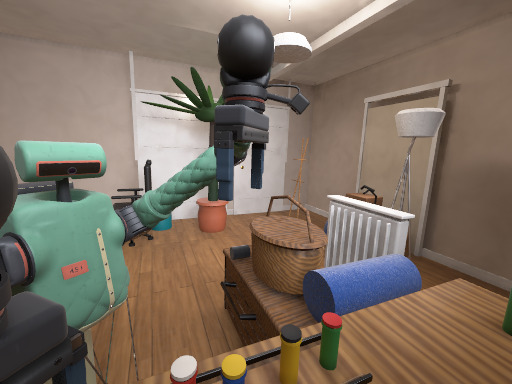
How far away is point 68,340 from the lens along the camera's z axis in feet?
0.548

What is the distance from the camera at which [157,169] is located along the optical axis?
445.1 centimetres

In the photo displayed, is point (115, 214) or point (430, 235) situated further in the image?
point (430, 235)

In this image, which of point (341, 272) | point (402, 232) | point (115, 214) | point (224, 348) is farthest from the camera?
point (402, 232)

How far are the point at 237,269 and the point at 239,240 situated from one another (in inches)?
80.87

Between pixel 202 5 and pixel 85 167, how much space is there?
9.101 ft

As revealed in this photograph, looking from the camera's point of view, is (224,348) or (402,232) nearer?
(224,348)

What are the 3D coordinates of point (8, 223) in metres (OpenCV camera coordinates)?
(-0.675, 0.086, 0.643)

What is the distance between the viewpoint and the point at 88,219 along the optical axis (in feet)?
2.551

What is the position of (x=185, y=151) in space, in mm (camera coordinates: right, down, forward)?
(-1375, -790, 4595)

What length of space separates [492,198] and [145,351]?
3.869 m

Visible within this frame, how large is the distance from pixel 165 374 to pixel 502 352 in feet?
3.215

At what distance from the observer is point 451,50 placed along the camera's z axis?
3.084 meters

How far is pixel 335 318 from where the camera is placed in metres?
0.594

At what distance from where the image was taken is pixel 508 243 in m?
2.656

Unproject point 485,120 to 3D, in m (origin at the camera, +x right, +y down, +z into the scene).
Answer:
(2.724, -0.849, 2.797)

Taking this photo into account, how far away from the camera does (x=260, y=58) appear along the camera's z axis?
32.9 cm

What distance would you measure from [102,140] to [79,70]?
3.742 ft

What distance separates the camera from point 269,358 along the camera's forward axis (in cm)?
66.2

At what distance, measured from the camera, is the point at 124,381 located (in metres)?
1.448

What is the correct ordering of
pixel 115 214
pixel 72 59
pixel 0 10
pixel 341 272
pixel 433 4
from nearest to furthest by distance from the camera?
pixel 115 214
pixel 341 272
pixel 433 4
pixel 0 10
pixel 72 59

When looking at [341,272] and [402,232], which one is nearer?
[341,272]

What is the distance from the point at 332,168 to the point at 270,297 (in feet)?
14.122
